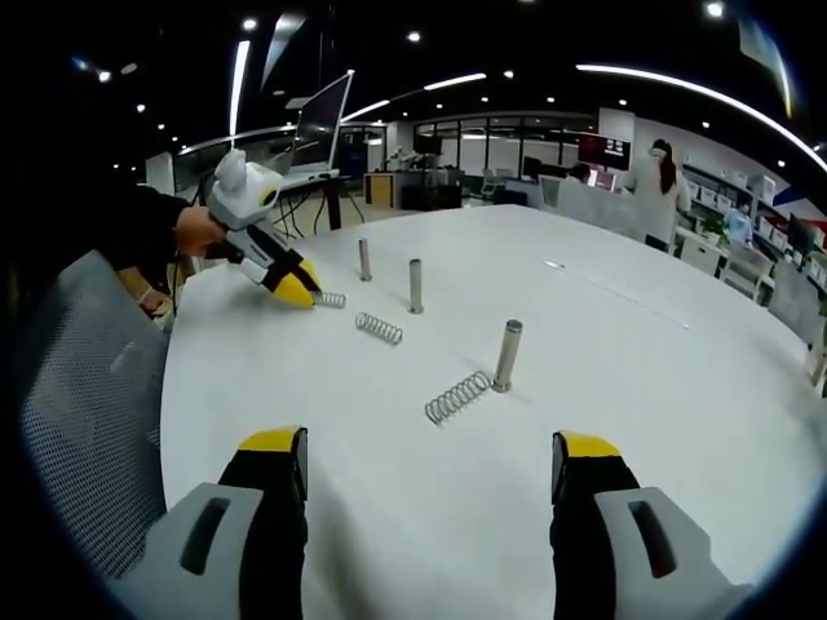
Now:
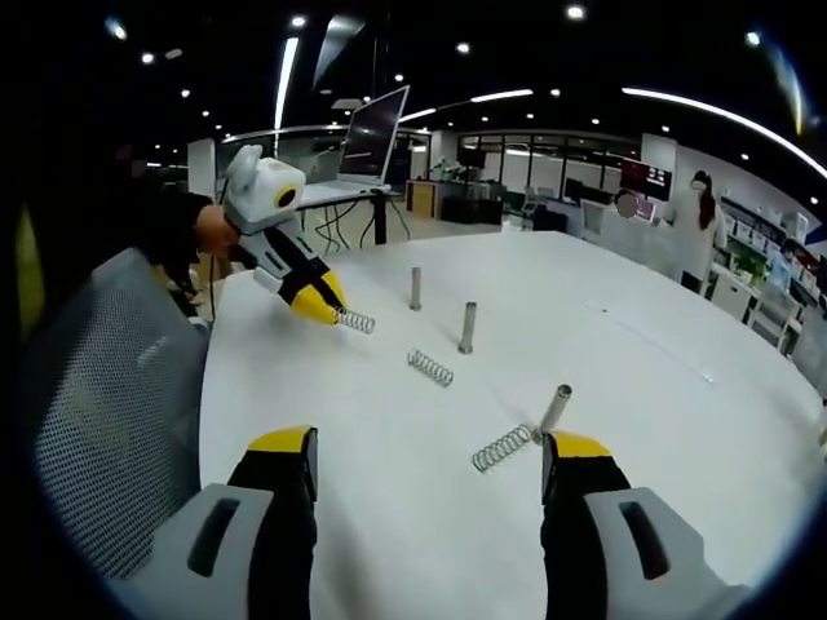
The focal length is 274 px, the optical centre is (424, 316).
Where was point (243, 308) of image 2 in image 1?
[203, 301]
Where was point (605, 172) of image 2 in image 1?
[563, 149]
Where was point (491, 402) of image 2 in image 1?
[444, 354]
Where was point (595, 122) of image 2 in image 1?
[550, 100]
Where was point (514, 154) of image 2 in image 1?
[471, 138]
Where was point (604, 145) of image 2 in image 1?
[560, 122]
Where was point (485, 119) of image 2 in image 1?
[439, 106]
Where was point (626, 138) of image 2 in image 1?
[582, 114]
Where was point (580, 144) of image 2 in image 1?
[537, 123]
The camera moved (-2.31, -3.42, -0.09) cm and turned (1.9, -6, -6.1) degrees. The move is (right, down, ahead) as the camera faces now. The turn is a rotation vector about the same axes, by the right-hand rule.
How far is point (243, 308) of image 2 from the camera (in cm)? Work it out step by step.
Match in image 1: (203, 301)
Lens distortion: too large to triangulate
Depth ≈ 36.9 cm
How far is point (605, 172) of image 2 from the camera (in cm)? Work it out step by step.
Match in image 1: (563, 149)
Lens distortion: too large to triangulate
Depth ≈ 421.3 cm
